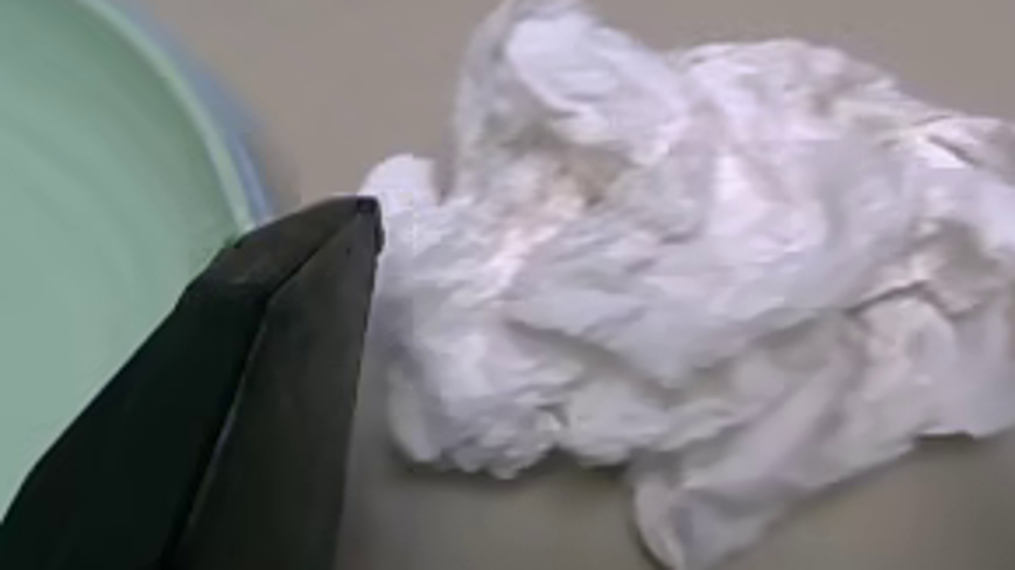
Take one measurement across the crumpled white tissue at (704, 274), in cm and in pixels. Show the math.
Physical span ≈ 6.0 cm
Edges: (644, 546), (755, 44)
Span in pixels = sqrt((755 - 644)^2 + (546 - 44)^2) = 514 px
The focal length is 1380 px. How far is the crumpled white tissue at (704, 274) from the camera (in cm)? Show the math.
Distance = focal length * physical span / span in pixels = 1380 * 6.0 / 514 = 16.1 cm
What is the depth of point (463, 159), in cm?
16.0
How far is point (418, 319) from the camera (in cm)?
15.4
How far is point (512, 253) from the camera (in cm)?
15.2
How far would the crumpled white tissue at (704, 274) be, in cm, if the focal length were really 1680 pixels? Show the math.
Distance = focal length * physical span / span in pixels = 1680 * 6.0 / 514 = 19.6 cm
